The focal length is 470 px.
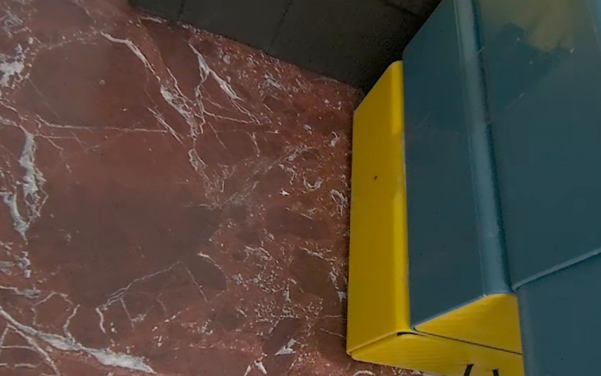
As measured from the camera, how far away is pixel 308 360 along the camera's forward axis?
12.42 inches

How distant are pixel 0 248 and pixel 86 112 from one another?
0.104m

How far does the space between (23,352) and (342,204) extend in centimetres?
24.0

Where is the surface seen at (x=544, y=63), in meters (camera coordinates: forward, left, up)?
(0.227, -0.116, 0.054)

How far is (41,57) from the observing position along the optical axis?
1.093 feet

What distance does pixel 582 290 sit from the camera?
0.579ft

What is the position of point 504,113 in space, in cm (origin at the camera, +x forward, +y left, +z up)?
(24.4, -10.5, 3.5)

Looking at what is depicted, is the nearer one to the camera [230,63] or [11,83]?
[11,83]

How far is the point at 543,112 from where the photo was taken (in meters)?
0.219

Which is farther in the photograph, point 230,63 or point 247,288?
point 230,63

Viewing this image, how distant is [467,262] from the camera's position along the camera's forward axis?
23.3cm

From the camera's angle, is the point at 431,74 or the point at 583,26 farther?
the point at 431,74

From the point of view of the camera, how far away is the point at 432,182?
28.2 cm

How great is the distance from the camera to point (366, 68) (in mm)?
425

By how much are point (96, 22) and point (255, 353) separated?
258mm

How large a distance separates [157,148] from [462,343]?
0.239 meters

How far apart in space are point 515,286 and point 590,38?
104 mm

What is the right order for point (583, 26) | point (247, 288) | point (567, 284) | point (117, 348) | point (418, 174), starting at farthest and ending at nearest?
point (247, 288)
point (418, 174)
point (117, 348)
point (583, 26)
point (567, 284)

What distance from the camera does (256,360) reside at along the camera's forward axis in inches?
11.85

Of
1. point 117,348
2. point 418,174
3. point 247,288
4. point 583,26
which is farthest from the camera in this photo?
point 247,288

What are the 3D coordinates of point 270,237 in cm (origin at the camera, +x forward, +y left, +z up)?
(34.6, 2.2, -3.5)

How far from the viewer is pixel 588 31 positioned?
0.207m

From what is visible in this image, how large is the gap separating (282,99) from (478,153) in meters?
0.201
